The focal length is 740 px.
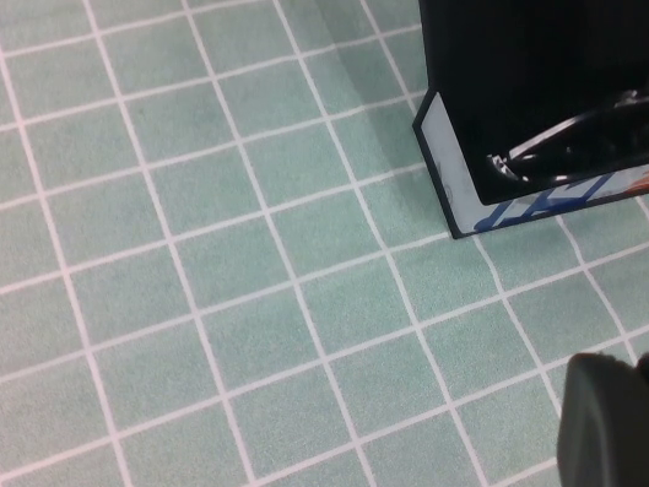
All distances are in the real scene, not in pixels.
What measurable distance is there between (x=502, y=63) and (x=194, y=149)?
0.155 meters

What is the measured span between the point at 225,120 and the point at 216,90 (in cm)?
1.8

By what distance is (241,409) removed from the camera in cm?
33.0

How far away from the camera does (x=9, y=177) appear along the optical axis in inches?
14.04

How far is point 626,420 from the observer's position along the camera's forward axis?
89 millimetres

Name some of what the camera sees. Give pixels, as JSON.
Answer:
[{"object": "black thick-framed plastic glasses", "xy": [569, 146]}]

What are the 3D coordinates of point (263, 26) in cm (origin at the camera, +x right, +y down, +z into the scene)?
(-3.3, -11.7, 40.4)

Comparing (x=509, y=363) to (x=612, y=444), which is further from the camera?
(x=509, y=363)

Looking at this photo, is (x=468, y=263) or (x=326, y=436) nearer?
(x=326, y=436)

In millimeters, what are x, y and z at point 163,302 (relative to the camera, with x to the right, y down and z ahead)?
(-74, 27, 343)

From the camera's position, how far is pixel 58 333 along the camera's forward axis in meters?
0.333

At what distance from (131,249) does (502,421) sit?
0.624 feet

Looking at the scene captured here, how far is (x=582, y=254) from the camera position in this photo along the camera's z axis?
0.377 meters

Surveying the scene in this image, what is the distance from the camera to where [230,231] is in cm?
36.0

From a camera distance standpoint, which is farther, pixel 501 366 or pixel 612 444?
pixel 501 366

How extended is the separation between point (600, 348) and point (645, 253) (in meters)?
0.060

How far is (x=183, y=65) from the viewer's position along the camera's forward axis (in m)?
0.390

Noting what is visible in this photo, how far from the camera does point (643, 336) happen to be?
36.5 cm
